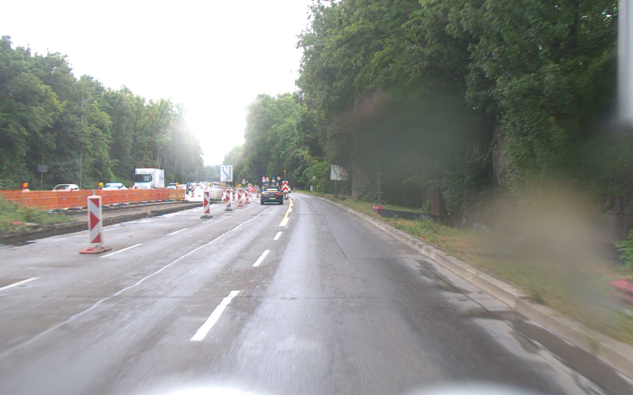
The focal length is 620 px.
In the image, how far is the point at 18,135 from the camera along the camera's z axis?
183 ft

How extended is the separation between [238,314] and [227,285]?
216cm

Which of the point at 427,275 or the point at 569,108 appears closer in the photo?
the point at 427,275

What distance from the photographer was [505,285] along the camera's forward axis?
8.90 meters

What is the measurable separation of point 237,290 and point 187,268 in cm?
285

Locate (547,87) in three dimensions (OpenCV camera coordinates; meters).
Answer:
(4.89, -2.22, 12.91)

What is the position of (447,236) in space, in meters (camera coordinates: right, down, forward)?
(3.48, 0.98, 16.38)

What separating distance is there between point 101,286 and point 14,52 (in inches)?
2181

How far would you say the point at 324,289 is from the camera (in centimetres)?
949

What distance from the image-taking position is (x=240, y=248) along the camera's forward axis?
15.7m

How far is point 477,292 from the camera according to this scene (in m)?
9.21

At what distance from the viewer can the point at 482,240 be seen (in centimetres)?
1546

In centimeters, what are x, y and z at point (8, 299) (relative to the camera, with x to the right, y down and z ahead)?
(-417, 131, 855)

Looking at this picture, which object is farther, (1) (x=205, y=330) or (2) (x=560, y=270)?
(2) (x=560, y=270)

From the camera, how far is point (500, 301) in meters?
8.38

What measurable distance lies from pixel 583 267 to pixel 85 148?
64216 millimetres

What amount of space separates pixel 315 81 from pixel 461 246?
47.6m

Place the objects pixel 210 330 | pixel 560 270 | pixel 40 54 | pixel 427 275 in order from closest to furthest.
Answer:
pixel 210 330 < pixel 560 270 < pixel 427 275 < pixel 40 54

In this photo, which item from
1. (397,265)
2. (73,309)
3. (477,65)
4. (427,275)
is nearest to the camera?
(73,309)

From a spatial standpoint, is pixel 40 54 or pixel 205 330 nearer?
pixel 205 330

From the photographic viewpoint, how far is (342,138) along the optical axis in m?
64.9

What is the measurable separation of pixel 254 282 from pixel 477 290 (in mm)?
3577

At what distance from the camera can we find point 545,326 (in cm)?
709
